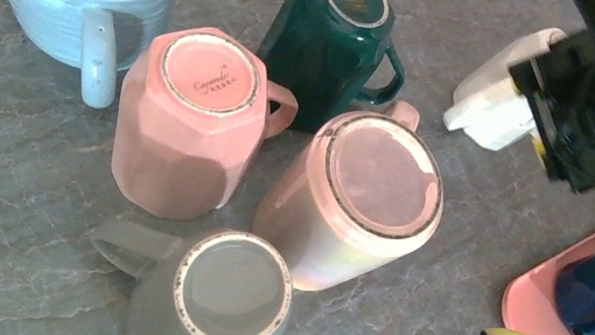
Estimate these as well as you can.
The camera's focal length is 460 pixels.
If this photo were printed on thin paper and viewed through the back against a light, would the iridescent pink mug at pixel (362,195) appear to the right or left of the upside-down grey mug at pixel (222,294)? -> left
If the image were flipped top-to-bottom, would the iridescent pink mug at pixel (362,195) lie to the left or right of the pink faceted mug at pixel (193,112)? -> right
If this photo were mirrored by mistake, on which side of the dark green mug at pixel (338,32) would the upside-down grey mug at pixel (222,294) appear, right or left? -> right
If the picture were gradually cropped from its right side, which of the pink faceted mug at pixel (193,112) or the dark green mug at pixel (338,32) would survive longer? -> the pink faceted mug
